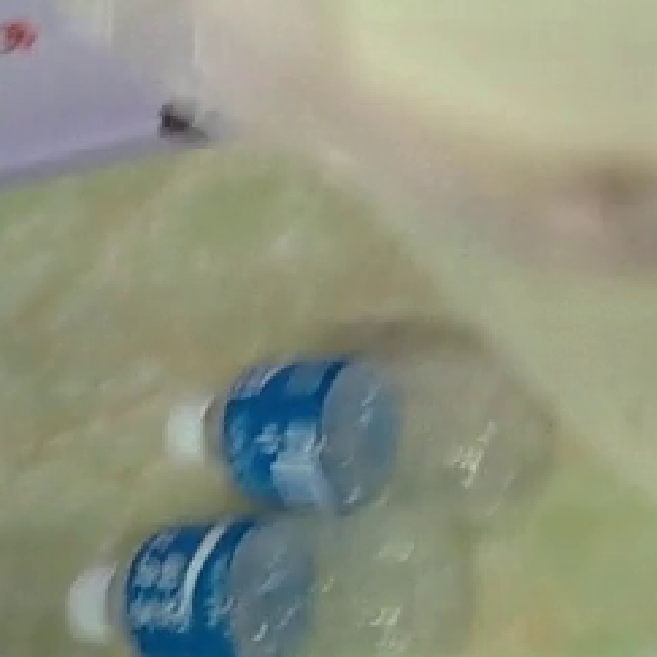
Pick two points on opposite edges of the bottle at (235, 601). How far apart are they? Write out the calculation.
Real size ≈ 16.5 cm
Opposite edges: (68, 611), (470, 588)
Size in the image = sqrt((470 - 68)^2 + (611 - 588)^2) = 403 px
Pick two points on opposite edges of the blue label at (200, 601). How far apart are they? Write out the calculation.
Real size ≈ 7.0 cm
Opposite edges: (125, 601), (309, 601)
Size in the image = 309 - 125 = 184 px
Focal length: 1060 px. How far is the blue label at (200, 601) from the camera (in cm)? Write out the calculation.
Depth = focal length * real size / size in the image = 1060 * 7.0 / 184 = 40.3 cm
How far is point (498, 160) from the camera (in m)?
0.177
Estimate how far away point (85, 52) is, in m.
0.610
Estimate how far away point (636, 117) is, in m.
0.159
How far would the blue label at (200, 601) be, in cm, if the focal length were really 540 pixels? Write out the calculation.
Depth = focal length * real size / size in the image = 540 * 7.0 / 184 = 20.5 cm
